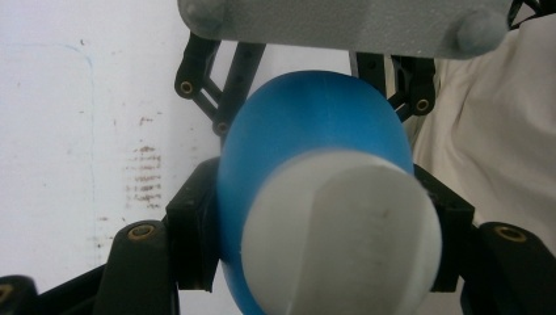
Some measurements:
<question>Give me the range from the camera to the white cap at column 341, row 230.
(A) 55 millimeters
(B) 38 millimeters</question>
<answer>A</answer>
<question>Does the surface at column 331, row 83 lie beyond 100 millimeters of the camera?
(A) No
(B) Yes</question>
<answer>A</answer>
<question>Depth-wise, the surface at column 15, row 54 or the surface at column 299, row 168: which comes first?
(A) the surface at column 15, row 54
(B) the surface at column 299, row 168</question>
<answer>B</answer>
<question>Quick one: the surface at column 121, row 30 or the surface at column 384, row 293, which is farther out from the camera?
(A) the surface at column 121, row 30
(B) the surface at column 384, row 293</question>
<answer>A</answer>
<question>The surface at column 43, row 113 closer than the surface at column 269, row 19?
(A) Yes
(B) No</question>
<answer>B</answer>
